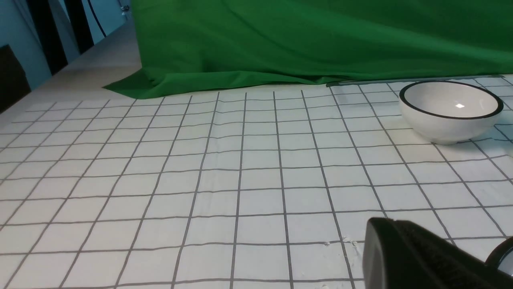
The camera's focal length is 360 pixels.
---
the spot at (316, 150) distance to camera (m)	0.450
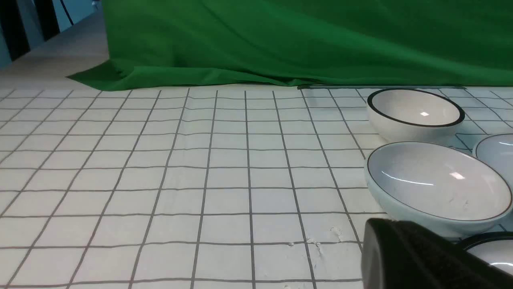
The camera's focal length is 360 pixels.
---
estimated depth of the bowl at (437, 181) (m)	0.400
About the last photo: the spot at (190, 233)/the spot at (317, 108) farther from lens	spot at (317, 108)
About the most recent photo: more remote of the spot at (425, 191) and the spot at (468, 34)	spot at (468, 34)
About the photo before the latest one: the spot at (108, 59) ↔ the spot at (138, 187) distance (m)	0.523
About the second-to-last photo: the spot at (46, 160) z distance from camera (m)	0.464
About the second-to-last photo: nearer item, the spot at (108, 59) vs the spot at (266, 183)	spot at (266, 183)
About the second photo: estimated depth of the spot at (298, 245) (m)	0.317
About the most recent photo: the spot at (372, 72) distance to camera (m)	0.634
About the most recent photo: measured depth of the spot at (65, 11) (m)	1.107
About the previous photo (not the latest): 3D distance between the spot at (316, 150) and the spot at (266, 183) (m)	0.090
